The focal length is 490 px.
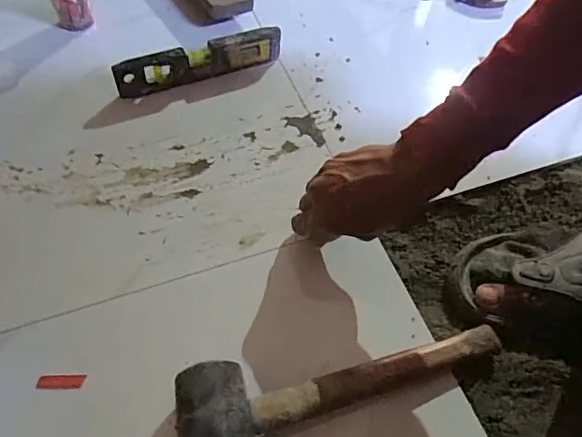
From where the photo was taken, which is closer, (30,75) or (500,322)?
(500,322)

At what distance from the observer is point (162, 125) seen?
0.561m

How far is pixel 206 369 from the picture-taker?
0.361 meters

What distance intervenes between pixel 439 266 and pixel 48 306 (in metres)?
0.370

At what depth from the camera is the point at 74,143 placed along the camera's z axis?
54.0cm

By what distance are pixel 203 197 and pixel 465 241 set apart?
0.280 m

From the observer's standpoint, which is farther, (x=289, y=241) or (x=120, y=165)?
(x=120, y=165)

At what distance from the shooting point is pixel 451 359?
1.339 ft

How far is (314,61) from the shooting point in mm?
643

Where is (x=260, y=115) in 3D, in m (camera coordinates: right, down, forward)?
(-0.036, -0.122, 0.576)

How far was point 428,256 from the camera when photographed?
0.500 m

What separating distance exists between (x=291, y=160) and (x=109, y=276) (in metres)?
0.225

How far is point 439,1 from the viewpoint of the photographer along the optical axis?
0.736 m

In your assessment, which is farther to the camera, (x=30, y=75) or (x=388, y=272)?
(x=30, y=75)

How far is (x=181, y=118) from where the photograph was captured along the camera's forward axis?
0.568 meters

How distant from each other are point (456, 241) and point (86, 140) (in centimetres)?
41.8

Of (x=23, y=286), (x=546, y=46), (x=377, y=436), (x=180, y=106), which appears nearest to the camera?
(x=546, y=46)

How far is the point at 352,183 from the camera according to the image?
394mm

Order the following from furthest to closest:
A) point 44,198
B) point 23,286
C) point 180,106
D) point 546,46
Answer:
1. point 180,106
2. point 44,198
3. point 23,286
4. point 546,46

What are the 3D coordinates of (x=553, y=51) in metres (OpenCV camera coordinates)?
(0.179, -0.114, 0.331)

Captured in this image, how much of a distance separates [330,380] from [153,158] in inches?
11.98

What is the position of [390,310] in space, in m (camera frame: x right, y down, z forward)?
(0.092, 0.085, 0.451)

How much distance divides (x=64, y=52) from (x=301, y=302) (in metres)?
0.446
